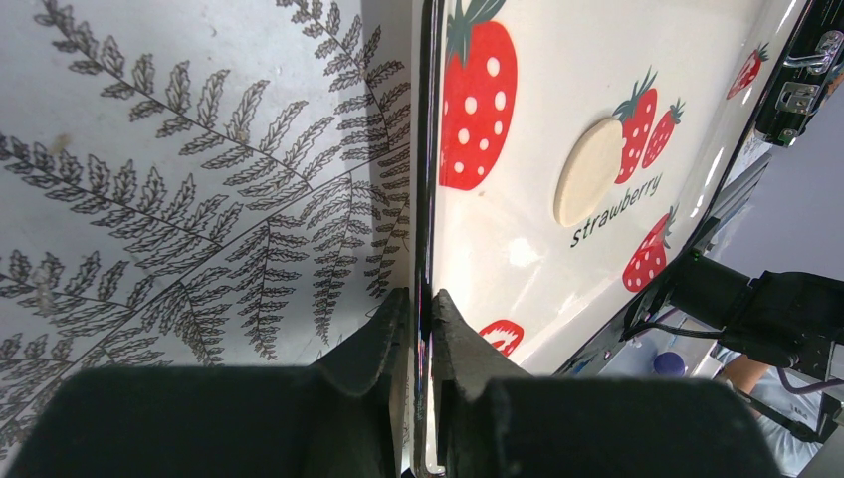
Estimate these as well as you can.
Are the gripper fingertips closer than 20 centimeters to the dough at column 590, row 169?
yes
